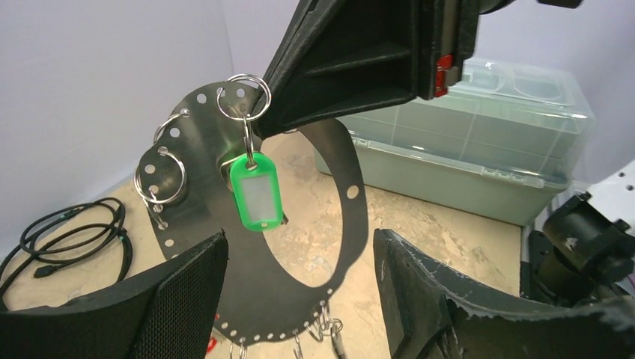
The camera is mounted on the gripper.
- Determine the physical width of the green tag near [254, 182].
- 21 mm.
- Say the depth of the green tag near [254, 182].
- 150 mm.
